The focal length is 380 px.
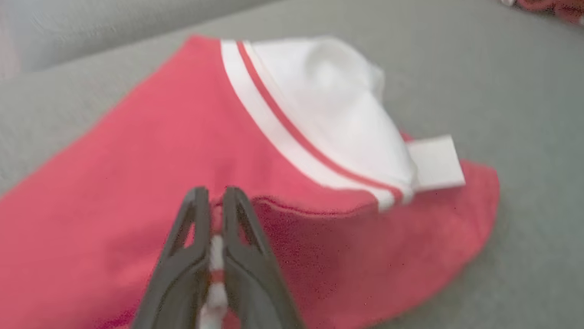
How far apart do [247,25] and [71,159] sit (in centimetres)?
22.1

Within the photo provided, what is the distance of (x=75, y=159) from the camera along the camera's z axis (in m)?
0.147

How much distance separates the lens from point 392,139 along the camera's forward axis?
0.155 meters

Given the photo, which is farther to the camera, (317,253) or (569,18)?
(569,18)

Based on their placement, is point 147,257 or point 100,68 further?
point 100,68

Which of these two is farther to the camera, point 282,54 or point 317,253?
point 282,54

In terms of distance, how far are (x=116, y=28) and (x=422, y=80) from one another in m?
0.347

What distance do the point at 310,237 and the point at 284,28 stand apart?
22.1 cm

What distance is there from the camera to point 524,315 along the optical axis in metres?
0.159

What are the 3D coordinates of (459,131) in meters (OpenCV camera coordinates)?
(0.090, -0.018, 0.227)

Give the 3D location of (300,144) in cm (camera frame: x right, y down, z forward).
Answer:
(0.3, -0.8, 15.9)

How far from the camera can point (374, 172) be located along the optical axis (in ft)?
0.486

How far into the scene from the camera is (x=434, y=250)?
160 mm

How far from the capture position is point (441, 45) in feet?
0.983

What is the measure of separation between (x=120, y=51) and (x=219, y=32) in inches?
3.36

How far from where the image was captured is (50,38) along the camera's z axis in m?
0.403

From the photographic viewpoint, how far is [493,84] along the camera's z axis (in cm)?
26.4

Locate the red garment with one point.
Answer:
(31,274)
